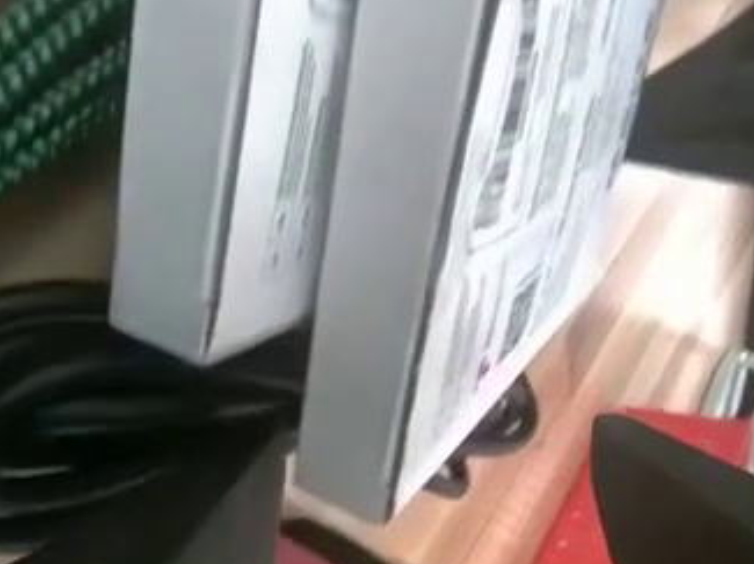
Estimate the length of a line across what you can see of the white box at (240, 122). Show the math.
True size ≈ 2.2 cm
Endpoints: (125, 111), (335, 131)
Apparent size = √((335 - 125)² + (131 - 111)²) = 211 px
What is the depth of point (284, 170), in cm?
7.8
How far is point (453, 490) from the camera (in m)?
0.19
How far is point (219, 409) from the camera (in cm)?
10.8
